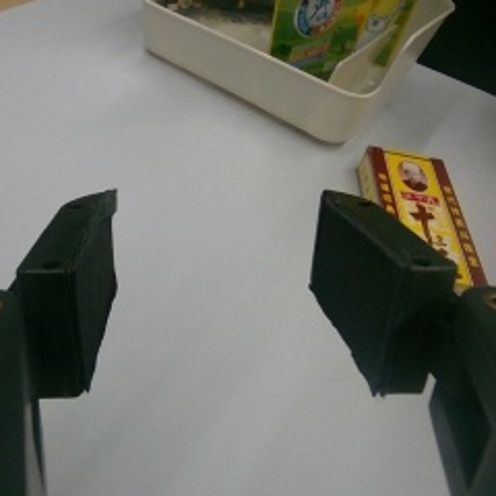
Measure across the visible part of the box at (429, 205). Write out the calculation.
Real span: about 10.7 cm
Endpoints: (372, 147), (479, 256)
Span in pixels = sqrt((479 - 372)^2 + (256 - 147)^2) = 153 px
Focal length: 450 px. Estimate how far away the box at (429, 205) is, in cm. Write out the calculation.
Distance from the camera = focal length * real span / span in pixels = 450 * 10.7 / 153 = 31.5 cm
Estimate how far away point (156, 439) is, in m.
0.205
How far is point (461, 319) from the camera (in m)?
0.073
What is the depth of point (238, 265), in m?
0.277
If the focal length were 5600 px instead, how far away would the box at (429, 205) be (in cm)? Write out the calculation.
Distance from the camera = focal length * real span / span in pixels = 5600 * 10.7 / 153 = 391.6 cm
